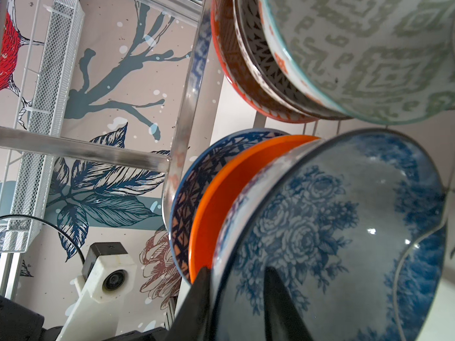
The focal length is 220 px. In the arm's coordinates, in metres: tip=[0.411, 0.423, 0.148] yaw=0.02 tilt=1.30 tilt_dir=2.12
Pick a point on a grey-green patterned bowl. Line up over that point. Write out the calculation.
Grey-green patterned bowl: pixel (368, 34)
Going straight down, the gripper lands at: (299, 278)
Error right in the picture ≈ 0.058 m
Error up in the picture ≈ 0.124 m
Picture right, in the arm's axes = (cos(yaw), sin(yaw)) = (cos(0.02), sin(0.02)) = (1.000, 0.020)
Picture up, in the arm's axes = (-sin(yaw), cos(yaw)) = (-0.020, 1.000)
Move = error right * picture right + error up * picture up = 0.058 * (1.000, 0.020) + 0.124 * (-0.020, 1.000) = (0.056, 0.125) m
Target = tip + move = (0.411, 0.423) + (0.056, 0.125) = (0.467, 0.548) m
Distance to move = sqrt(0.056^2 + 0.125^2) = 0.137 m
Lined up already (within 0.02 m)? 0.137 >= 0.02, so no
